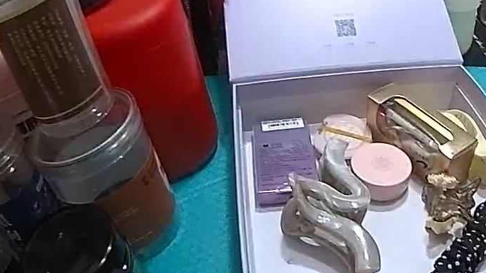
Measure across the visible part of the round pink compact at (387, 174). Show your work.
Actual size ≈ 5.3 cm
Endpoints: (367, 143), (401, 197)
Size in pixels = √((401 − 367)² + (197 − 143)²) = 64 px
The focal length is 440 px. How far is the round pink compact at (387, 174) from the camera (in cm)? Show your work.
Distance = focal length × actual size / size in pixels = 440 × 5.3 / 64 = 36.4 cm
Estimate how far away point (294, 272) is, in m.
0.303
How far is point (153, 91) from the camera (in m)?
0.319
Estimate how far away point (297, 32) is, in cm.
39.4
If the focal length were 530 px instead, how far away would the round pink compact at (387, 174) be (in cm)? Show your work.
Distance = focal length × actual size / size in pixels = 530 × 5.3 / 64 = 43.9 cm
